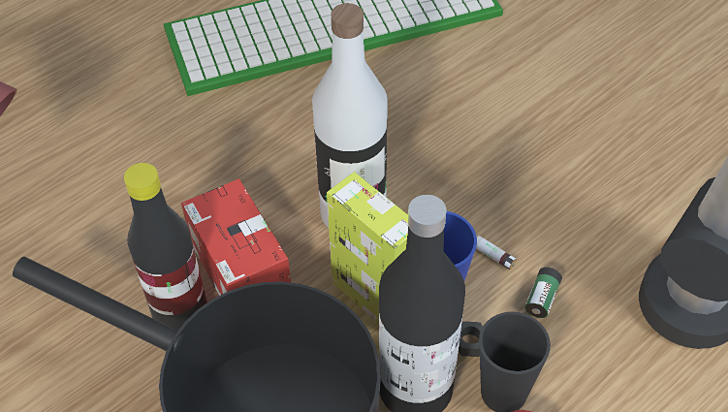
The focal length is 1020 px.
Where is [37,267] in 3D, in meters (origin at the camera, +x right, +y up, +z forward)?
(-0.308, -0.058, 0.971)

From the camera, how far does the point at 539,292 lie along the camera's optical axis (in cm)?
108.5

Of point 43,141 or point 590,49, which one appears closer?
point 43,141

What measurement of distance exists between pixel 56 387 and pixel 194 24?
0.53m

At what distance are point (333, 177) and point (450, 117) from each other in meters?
0.24

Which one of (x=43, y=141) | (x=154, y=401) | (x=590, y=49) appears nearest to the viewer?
(x=154, y=401)

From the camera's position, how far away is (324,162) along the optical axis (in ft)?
3.53

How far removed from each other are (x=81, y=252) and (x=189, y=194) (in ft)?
0.46

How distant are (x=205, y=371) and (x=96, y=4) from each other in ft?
1.99

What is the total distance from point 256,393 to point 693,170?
579 millimetres

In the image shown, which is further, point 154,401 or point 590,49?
point 590,49

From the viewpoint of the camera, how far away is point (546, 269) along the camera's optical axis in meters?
1.10

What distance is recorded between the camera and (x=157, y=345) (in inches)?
37.71

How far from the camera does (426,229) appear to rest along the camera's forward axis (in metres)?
0.80

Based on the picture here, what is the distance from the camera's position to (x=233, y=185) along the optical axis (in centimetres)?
110.8

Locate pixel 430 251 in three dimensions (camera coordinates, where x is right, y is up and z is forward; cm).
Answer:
(5.4, -3.7, 82.9)

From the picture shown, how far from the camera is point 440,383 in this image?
973mm

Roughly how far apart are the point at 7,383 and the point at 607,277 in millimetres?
646

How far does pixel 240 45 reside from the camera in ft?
4.36

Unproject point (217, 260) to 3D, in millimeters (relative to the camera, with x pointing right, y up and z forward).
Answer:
(-150, -55, 1050)

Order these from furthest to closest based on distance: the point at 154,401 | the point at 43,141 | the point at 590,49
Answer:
the point at 590,49, the point at 43,141, the point at 154,401

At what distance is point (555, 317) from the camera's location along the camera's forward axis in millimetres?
1095
